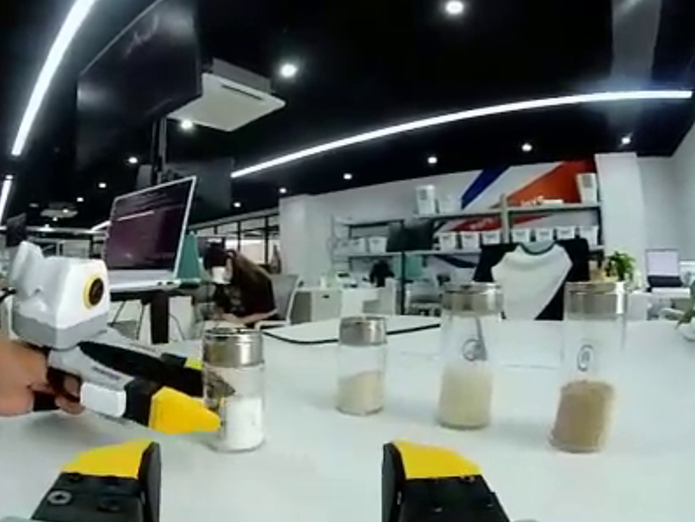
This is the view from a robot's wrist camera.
is pixel [86, 39] more distant from the lens than pixel [181, 487]
Answer yes or no.
Yes.
Pixel [247, 402] — depth?
Looks like 0.8 feet.
How far into the scene is pixel [56, 162], counting from the camera?
Maybe 13.1 feet.
In this picture, how far from the camera is pixel [130, 0]?
Maybe 6.3 feet.
Find the depth of pixel [443, 260].
Around 17.1 feet.
